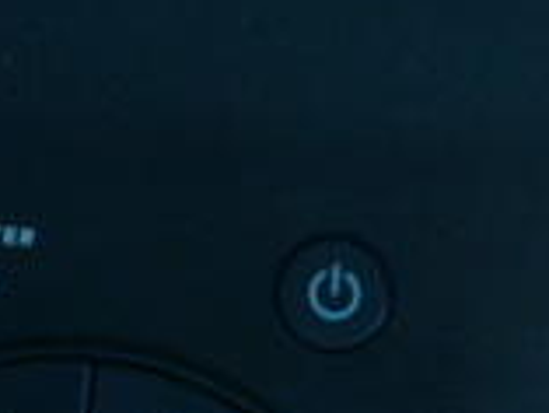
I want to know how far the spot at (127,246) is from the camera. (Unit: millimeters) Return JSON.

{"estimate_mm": 111}

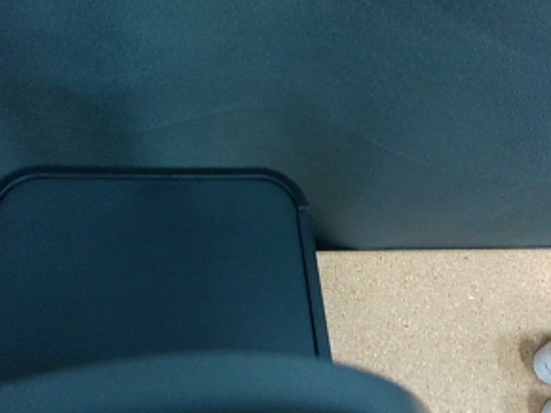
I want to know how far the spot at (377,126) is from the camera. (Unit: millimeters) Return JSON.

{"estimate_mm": 381}

